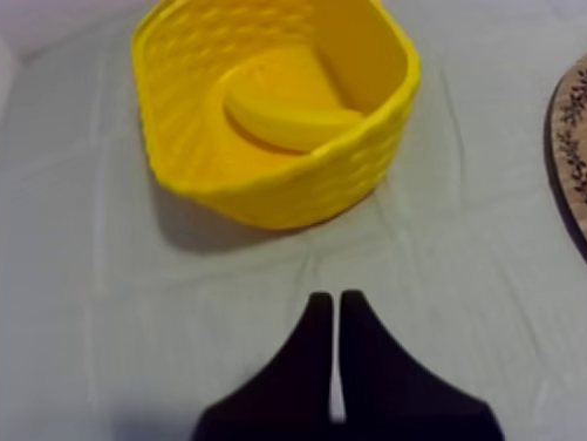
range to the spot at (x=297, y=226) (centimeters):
35.9
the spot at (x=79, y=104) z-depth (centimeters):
50.6
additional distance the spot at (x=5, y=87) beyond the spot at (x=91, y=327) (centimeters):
19.2
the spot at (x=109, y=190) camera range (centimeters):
43.8
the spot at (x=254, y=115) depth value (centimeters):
41.5
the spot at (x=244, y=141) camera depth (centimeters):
42.0
